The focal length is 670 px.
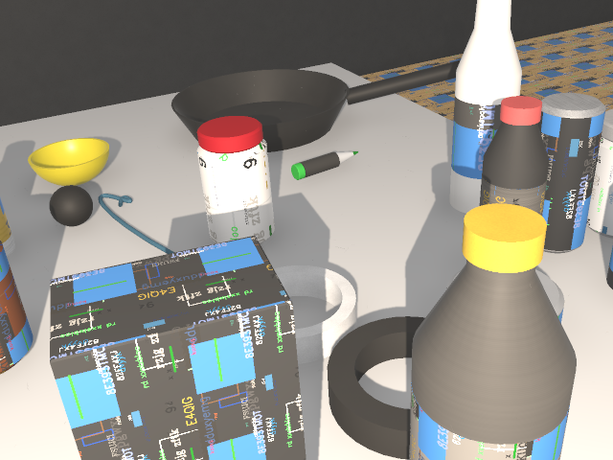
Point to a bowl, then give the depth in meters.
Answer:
(70, 157), 0.826 meters

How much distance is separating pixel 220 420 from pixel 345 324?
0.21 m

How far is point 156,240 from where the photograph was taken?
2.173 ft

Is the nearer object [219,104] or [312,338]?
[312,338]

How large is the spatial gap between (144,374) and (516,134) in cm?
34.9

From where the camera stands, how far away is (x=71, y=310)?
28.3 cm

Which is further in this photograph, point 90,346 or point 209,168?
point 209,168

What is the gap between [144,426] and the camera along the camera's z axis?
28.3 centimetres

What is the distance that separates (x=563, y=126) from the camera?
21.13 inches

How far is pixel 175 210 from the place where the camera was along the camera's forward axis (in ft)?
2.35

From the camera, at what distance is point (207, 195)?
0.62 meters

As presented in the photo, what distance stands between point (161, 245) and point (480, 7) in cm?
36.7

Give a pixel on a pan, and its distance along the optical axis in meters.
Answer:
(289, 100), 0.995 meters

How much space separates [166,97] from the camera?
1062mm

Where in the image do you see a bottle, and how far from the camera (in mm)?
(492, 351), 250 mm

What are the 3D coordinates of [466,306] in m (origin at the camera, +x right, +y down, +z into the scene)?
(0.062, 0.029, 0.255)

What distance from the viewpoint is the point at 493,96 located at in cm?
60.5

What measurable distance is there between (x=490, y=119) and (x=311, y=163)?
221 mm

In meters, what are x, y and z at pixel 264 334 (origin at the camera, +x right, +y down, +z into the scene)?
(-0.018, 0.044, 0.281)

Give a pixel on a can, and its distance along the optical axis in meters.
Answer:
[569, 165], 0.550 meters

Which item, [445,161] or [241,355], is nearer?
[241,355]
